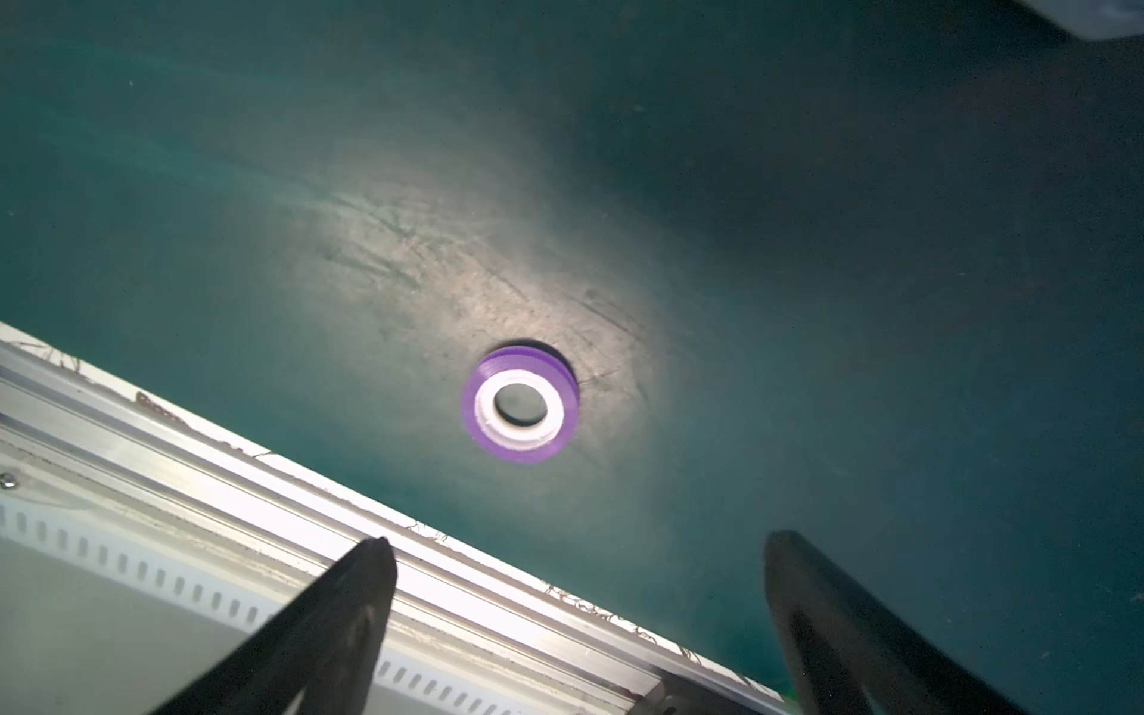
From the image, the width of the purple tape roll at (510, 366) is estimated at 0.05 m.
